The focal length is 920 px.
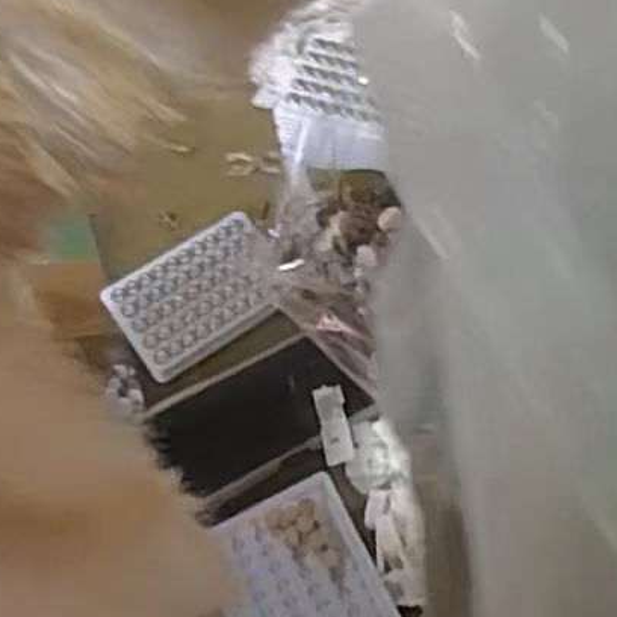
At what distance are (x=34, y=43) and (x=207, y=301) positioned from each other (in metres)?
0.491

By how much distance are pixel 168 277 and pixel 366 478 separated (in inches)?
8.78

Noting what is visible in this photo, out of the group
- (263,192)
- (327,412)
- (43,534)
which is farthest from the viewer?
(263,192)

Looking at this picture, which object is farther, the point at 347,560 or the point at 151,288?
the point at 151,288

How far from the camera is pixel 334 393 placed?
26.22 inches

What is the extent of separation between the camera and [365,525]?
25.33 inches

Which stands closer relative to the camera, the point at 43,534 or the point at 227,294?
the point at 43,534

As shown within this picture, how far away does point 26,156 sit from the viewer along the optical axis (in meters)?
0.261

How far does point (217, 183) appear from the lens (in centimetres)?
77.0

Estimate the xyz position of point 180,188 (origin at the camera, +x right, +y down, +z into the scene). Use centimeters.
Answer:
(-10.4, -10.0, 76.8)

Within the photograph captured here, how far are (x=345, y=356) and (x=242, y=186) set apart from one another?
212mm

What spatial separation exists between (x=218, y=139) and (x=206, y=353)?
0.608ft

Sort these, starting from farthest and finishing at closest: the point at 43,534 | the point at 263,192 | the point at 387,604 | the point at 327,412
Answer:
the point at 263,192, the point at 327,412, the point at 387,604, the point at 43,534

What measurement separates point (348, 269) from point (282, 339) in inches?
2.90

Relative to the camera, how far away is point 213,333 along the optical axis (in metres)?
0.711

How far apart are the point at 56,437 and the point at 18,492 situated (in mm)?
28

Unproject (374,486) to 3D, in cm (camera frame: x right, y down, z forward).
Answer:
(4.6, 12.2, 64.9)

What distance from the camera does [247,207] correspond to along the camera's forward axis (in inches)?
30.35

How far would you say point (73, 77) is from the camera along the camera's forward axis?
0.810 feet

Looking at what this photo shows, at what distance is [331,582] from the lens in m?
0.602

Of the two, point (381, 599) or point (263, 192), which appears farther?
point (263, 192)

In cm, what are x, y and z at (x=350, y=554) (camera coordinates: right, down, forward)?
(2.8, 15.7, 60.8)

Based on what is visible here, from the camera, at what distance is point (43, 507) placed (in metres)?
0.263
